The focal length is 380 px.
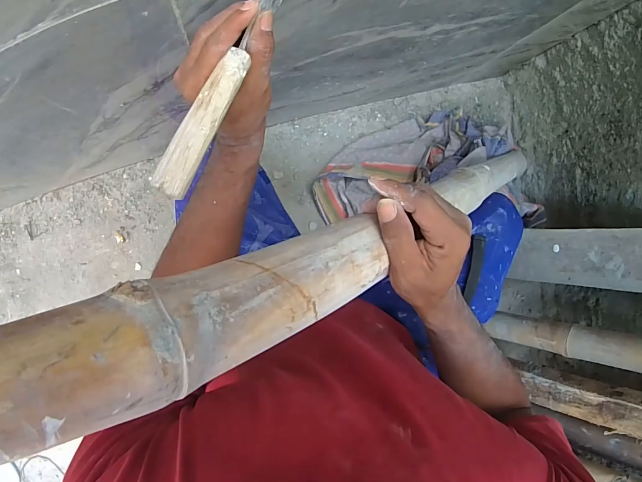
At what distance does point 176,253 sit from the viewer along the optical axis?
36.5 centimetres

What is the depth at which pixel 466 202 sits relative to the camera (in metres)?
0.47

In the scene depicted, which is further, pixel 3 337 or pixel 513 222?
pixel 513 222

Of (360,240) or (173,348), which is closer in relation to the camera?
(173,348)

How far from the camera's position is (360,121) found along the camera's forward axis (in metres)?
0.89

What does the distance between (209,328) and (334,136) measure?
77.0 cm

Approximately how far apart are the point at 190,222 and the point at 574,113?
2.752 feet

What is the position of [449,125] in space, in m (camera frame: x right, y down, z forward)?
(0.325, -0.275, 0.875)

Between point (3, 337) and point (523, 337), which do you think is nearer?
point (3, 337)

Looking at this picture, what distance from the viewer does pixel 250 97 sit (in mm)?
293

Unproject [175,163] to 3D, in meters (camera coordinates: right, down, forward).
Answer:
(-0.098, -0.053, 0.241)

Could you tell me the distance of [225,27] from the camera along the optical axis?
0.24m

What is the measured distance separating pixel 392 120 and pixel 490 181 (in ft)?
1.29

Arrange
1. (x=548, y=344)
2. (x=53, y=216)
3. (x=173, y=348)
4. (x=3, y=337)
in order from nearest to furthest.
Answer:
1. (x=3, y=337)
2. (x=173, y=348)
3. (x=548, y=344)
4. (x=53, y=216)

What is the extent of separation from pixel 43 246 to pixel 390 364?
88.4 centimetres

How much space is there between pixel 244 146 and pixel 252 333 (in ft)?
0.64

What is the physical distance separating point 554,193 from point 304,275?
2.983 ft

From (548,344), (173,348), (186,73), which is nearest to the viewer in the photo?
(173,348)

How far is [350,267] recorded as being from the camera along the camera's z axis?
262 mm

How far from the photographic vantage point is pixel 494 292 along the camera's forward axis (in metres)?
0.63

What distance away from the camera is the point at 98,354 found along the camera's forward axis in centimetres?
13.0

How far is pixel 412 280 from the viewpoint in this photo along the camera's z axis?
300mm

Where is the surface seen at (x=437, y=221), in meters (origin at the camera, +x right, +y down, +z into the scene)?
(0.090, -0.014, 0.285)
